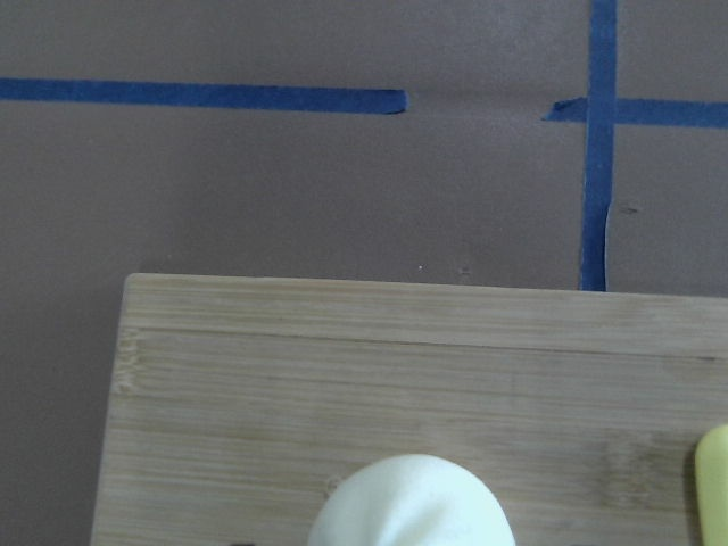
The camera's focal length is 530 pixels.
> Please report the distance between the lens and point 342,367. Answer in centimetres.
17.0
> Point 452,530 and point 25,373: which one is nearer to the camera?
point 452,530
> From this vantage point, how far off is point 560,120 in centimetres?
19.3
> What's farther from the viewpoint: point 22,217 or point 532,311?
point 22,217
> How far away from the viewer does point 30,448 sit in centimetres?
19.4
